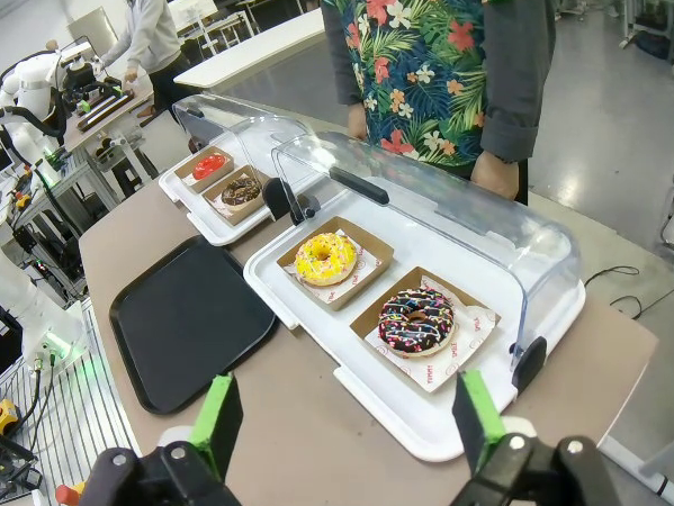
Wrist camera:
[request] Distance of the spot at pixel (542, 318) from the lens? Report lengths in centimeters.
[reply] about 39cm
[request] distance from camera to the spot at pixel (34, 26)? Report lengths in centimeters.
[reply] about 361cm
[request] How far away does the spot at pixel (135, 197) sit from the point where this was shot? Report lengths in centimeters.
[reply] about 105cm
[request] Determine whether the spot at pixel (34, 325) is located at a distance greater than 51cm from the camera.
[reply] yes
[request] The spot at pixel (194, 168) or the spot at pixel (477, 452), farther from camera?
[reply] the spot at pixel (194, 168)
[request] Is it more than 30cm from the camera to the spot at pixel (137, 353)?
[reply] yes
[request] Give the 3D distance separating the spot at pixel (194, 168) and the spot at pixel (34, 26). Report lengths in centimeters.
[reply] about 519cm
